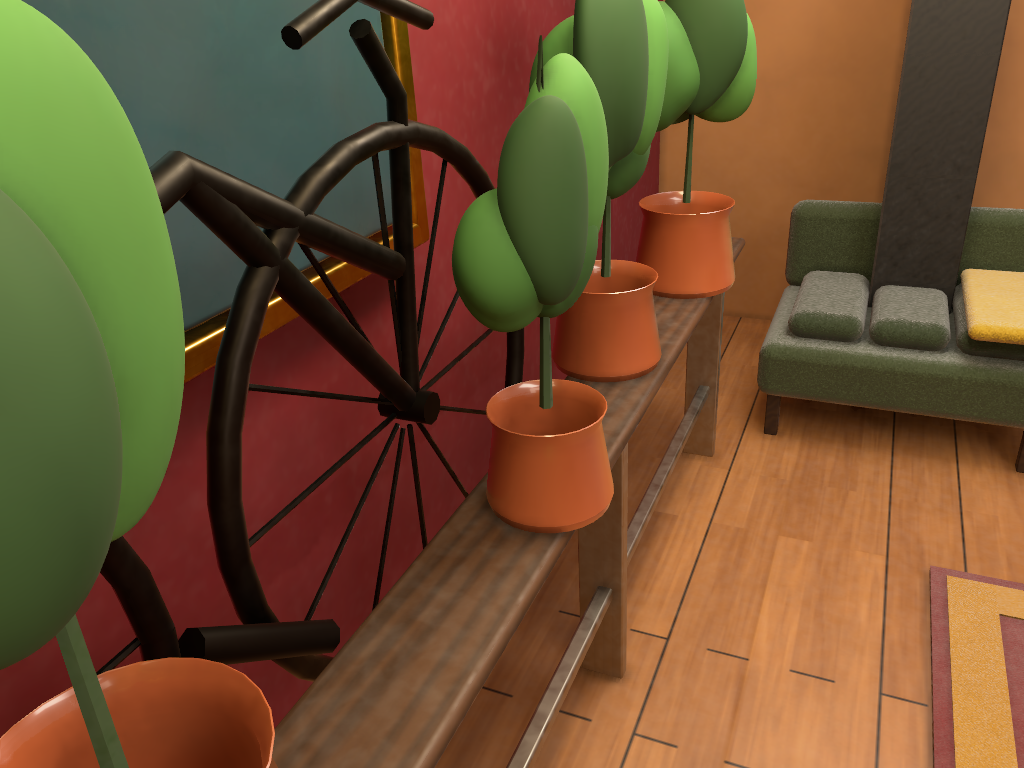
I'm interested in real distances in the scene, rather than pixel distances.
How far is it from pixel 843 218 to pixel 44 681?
149.29 inches

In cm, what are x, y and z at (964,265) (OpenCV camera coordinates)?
(215.3, -56.4, 387.7)

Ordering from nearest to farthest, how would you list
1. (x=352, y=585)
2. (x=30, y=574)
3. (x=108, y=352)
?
(x=30, y=574) → (x=108, y=352) → (x=352, y=585)

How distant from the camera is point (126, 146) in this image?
62.6 centimetres

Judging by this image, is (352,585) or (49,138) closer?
(49,138)

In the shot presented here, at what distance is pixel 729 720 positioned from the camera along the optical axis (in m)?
2.412

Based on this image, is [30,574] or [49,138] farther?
[49,138]

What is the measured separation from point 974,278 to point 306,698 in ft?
11.604

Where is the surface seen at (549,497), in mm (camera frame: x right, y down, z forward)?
(74, 223, 1601)

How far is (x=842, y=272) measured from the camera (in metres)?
4.118

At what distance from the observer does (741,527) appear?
10.615ft

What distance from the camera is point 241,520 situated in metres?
1.222

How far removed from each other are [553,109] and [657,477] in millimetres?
1871

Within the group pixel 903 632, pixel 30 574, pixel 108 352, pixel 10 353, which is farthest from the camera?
pixel 903 632

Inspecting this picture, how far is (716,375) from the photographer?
3.522 metres

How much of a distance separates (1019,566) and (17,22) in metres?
3.348

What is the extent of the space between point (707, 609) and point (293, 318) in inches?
71.42

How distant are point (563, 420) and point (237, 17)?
1035mm

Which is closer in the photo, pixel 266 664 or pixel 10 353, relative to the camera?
pixel 10 353

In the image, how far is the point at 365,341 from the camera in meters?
1.466

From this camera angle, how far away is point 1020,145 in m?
4.171

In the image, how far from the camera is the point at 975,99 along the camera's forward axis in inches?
134.13

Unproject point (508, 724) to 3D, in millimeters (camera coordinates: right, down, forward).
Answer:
(-10, 1021, 2444)
